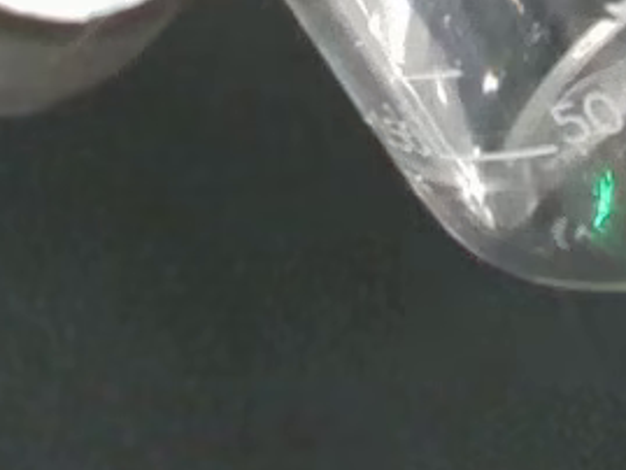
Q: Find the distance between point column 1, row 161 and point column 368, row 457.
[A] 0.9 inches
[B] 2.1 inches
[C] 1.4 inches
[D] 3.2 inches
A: D
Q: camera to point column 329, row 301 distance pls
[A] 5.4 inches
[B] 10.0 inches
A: B
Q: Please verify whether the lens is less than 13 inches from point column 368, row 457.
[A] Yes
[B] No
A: A
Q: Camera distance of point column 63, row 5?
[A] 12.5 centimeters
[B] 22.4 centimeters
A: A
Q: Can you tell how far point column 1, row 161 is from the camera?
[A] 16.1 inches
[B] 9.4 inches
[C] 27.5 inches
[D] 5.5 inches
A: B
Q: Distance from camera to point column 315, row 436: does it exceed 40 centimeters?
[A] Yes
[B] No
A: B
